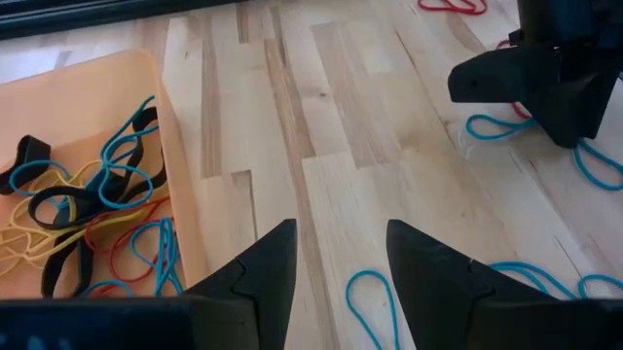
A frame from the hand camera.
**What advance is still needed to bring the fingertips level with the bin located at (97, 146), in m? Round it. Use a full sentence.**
The forward offset of the bin located at (97, 146) from the gripper's fingertips along the tool axis is 0.19 m.

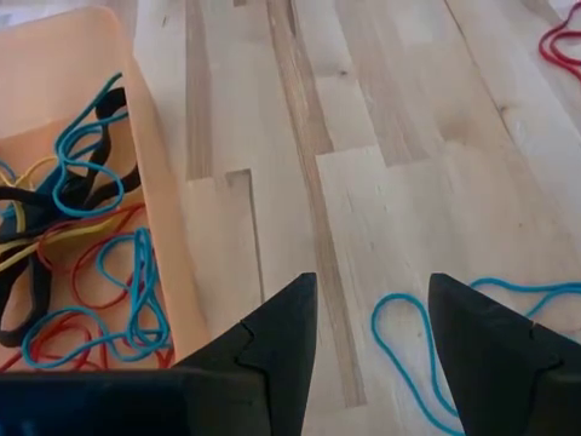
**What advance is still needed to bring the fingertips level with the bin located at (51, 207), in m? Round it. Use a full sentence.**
The forward offset of the bin located at (51, 207) from the gripper's fingertips along the tool axis is 0.12 m.

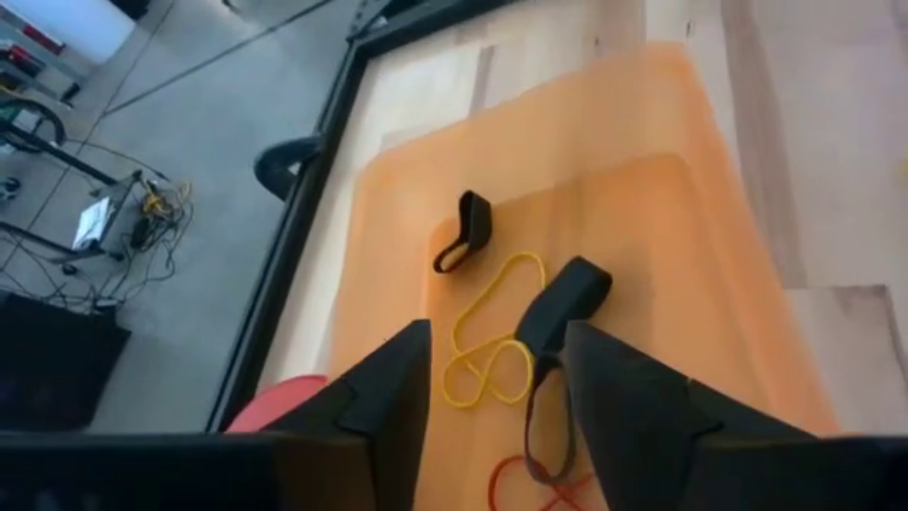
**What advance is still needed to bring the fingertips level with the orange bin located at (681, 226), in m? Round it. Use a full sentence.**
The forward offset of the orange bin located at (681, 226) from the gripper's fingertips along the tool axis is 0.13 m.

